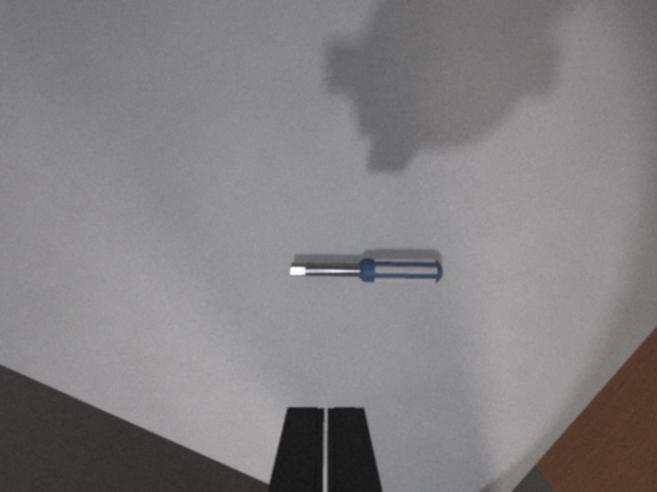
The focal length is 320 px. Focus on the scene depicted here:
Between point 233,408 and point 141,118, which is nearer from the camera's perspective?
point 141,118

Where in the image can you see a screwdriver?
(376, 270)

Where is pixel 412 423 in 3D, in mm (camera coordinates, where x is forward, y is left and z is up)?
(257, -68, -144)

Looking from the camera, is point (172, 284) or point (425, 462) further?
point (425, 462)

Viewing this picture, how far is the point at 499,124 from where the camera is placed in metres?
0.204

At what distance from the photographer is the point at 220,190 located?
0.707 feet

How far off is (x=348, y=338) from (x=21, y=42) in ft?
0.941

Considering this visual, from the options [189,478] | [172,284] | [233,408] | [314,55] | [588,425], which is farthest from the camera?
[189,478]

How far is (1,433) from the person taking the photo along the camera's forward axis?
1.213 meters

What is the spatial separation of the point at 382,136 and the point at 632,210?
7.01 inches

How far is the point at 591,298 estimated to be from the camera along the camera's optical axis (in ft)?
0.757

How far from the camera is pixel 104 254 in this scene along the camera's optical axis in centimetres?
22.7

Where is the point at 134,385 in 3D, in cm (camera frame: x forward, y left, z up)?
(25.2, 15.3, -11.1)

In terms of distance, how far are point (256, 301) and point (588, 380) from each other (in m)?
0.263

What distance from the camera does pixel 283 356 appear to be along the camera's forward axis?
24.4cm

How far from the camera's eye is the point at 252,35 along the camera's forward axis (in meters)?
0.194

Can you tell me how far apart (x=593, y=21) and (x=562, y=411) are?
275mm

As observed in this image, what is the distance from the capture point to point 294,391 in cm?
25.1
